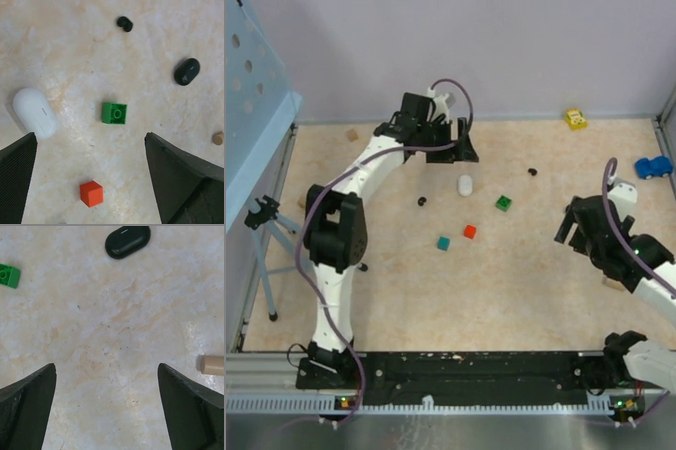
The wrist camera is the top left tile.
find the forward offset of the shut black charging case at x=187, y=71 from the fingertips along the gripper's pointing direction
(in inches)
8.9 inches
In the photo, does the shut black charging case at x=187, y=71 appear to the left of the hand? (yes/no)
no
